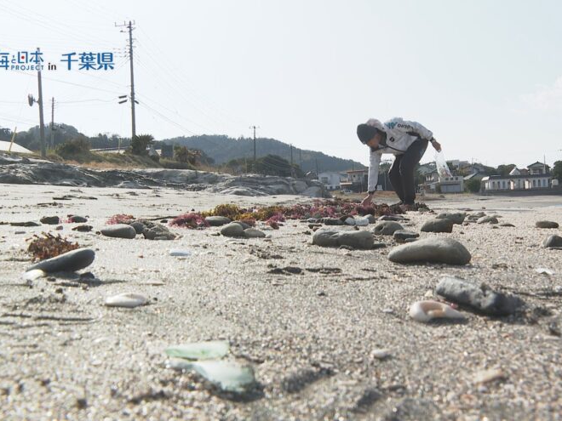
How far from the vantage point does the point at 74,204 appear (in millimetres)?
9279

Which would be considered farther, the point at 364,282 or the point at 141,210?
the point at 141,210

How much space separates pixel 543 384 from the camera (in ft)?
3.94

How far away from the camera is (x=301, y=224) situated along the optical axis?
22.0ft

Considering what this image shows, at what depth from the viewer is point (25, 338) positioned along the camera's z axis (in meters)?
1.54

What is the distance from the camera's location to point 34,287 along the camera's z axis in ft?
7.27

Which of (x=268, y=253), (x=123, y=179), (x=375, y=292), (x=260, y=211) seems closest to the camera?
(x=375, y=292)

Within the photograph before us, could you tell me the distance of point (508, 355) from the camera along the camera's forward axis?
140 centimetres

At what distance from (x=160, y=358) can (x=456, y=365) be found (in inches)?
32.5

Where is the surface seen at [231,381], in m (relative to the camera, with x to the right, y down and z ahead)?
(-0.12, 0.43, 1.25)

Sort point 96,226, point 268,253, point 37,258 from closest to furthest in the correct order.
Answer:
point 37,258 < point 268,253 < point 96,226

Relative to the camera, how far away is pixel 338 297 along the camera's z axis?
223 cm

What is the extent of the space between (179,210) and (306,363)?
9.03 metres

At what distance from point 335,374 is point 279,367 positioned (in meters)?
0.15

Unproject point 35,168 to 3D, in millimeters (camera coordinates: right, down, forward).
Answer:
(-9210, -1569, 19408)

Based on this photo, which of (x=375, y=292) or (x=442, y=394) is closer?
(x=442, y=394)

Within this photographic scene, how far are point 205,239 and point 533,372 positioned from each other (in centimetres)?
353

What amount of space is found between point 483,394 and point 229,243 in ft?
10.5

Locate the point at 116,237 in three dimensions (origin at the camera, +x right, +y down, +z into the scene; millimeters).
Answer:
(-1417, 236, 4404)

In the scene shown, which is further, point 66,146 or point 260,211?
point 66,146

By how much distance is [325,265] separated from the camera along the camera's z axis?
311cm

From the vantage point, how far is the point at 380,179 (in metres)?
55.2

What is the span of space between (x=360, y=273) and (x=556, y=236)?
2132 millimetres
